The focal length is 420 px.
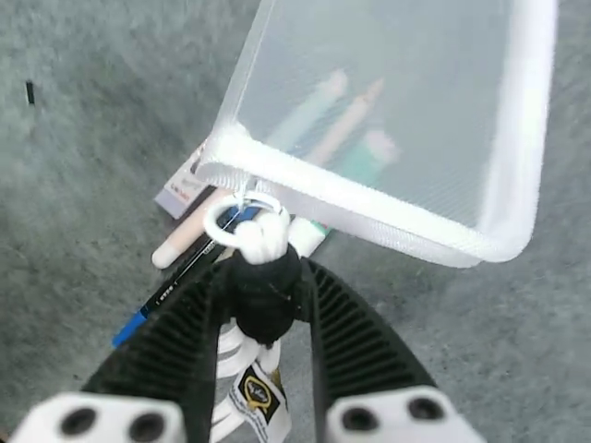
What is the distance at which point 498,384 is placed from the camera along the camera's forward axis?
0.872ft

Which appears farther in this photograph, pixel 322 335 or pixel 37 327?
pixel 37 327

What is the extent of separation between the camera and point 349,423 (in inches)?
2.93

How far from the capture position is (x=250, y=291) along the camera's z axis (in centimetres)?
11.9

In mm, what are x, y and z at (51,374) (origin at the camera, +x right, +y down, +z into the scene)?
(-134, 88, 235)

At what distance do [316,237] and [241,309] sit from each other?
0.108 metres

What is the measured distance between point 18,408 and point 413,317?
234 millimetres

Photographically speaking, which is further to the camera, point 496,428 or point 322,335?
point 496,428

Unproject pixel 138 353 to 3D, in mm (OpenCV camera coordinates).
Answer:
(-32, 29, 89)

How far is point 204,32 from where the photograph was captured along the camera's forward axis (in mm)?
212

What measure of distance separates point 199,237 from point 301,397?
11.5 centimetres

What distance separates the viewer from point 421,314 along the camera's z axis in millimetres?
252

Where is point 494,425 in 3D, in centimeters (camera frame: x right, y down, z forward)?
(13.1, 13.5, 27.1)

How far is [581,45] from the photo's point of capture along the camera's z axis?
0.235 m

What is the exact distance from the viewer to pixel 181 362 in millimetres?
90

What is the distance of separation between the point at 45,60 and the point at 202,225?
11.1 cm

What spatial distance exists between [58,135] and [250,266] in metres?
0.153

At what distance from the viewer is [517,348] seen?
0.863 feet

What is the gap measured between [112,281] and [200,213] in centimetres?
6.3

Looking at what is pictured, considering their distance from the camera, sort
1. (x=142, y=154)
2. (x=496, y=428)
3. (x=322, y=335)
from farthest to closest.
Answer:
(x=496, y=428)
(x=142, y=154)
(x=322, y=335)

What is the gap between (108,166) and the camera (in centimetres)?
21.9

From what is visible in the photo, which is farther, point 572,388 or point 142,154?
point 572,388

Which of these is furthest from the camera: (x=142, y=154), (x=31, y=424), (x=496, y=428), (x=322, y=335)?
(x=496, y=428)
